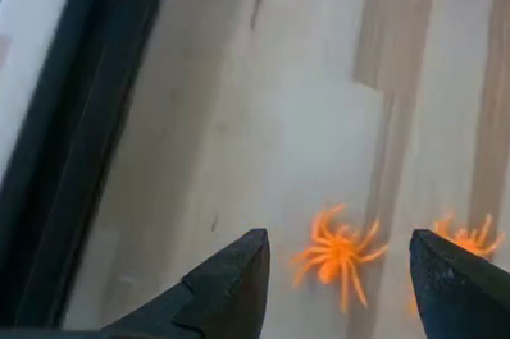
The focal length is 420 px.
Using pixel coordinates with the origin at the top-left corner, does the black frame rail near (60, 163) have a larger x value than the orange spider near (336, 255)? no
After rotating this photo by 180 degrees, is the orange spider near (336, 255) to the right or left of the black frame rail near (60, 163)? left
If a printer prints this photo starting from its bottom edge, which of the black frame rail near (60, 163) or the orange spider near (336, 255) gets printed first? the orange spider
